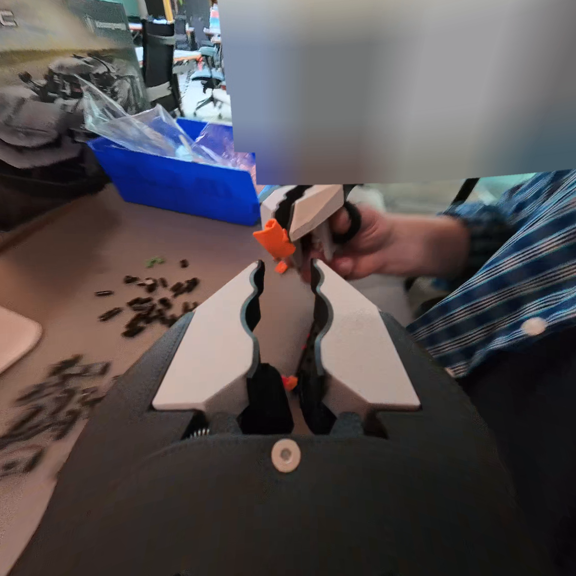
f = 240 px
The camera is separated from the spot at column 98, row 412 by 2.4 inches.
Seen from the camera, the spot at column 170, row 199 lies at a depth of 17.0 inches.
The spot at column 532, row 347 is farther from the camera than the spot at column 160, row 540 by 5.1 inches.
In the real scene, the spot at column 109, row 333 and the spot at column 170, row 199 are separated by 10.4 inches, point to point.
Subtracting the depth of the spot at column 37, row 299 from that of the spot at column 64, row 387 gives -2.7 inches.
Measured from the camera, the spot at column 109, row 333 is 10.7 inches away.
